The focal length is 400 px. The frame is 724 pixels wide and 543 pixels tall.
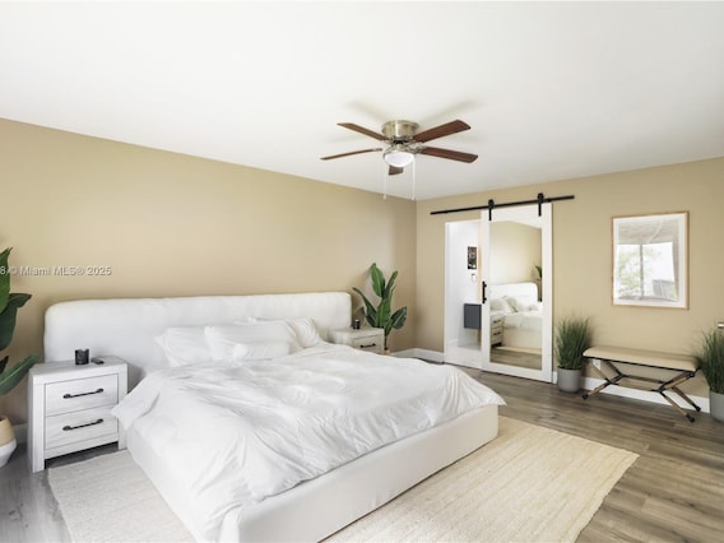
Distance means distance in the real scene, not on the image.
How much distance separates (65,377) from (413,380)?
247 centimetres

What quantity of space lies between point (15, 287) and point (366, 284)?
3.87 meters

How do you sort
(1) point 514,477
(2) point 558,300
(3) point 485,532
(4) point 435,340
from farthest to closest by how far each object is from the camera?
(4) point 435,340 > (2) point 558,300 > (1) point 514,477 > (3) point 485,532

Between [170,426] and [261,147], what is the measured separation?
2560 millimetres

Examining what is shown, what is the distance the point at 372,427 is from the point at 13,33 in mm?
2840

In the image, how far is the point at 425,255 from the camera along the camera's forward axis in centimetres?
648

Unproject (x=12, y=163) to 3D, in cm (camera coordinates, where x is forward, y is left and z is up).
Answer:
(308, 275, 85)

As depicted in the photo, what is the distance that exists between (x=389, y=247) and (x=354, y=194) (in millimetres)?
1033

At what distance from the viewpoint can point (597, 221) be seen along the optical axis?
4.80m

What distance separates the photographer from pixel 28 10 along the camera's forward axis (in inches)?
72.4

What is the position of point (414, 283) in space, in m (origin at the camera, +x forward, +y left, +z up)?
(6.58, -0.87, -0.20)

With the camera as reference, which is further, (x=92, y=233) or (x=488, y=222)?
(x=488, y=222)

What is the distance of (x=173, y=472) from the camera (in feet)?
7.12

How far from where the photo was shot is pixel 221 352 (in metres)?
3.46

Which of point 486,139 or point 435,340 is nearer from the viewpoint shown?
point 486,139

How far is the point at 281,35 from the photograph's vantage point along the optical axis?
2.04m

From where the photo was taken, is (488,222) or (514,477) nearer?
(514,477)

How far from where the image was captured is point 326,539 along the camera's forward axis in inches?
81.1

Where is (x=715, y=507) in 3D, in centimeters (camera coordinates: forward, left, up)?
(240, -210, -140)

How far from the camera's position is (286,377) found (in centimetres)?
294

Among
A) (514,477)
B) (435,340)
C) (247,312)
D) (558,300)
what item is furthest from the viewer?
(435,340)

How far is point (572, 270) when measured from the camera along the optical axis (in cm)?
498

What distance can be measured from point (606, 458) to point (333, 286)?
344 cm
